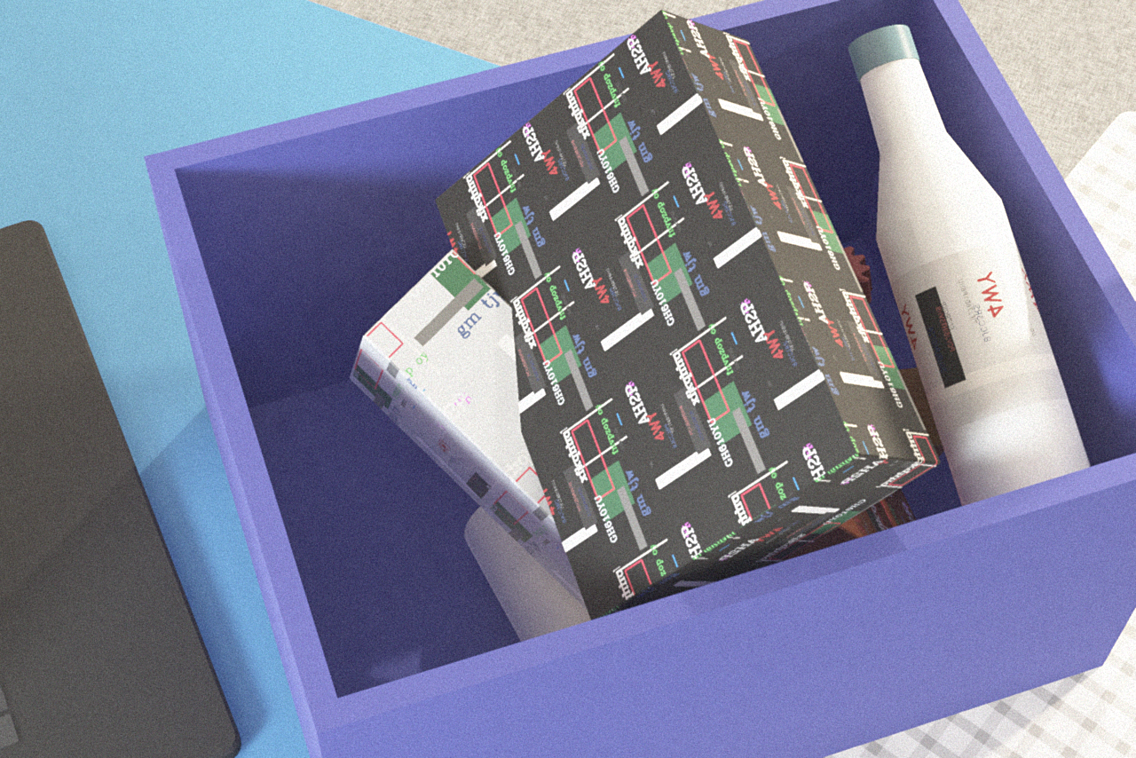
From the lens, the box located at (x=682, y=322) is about 863 millimeters away.
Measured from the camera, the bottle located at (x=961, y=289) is 932 millimeters away.
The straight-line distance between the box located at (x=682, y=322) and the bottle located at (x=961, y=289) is 147 millimeters.
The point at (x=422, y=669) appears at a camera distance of 1059 millimeters.
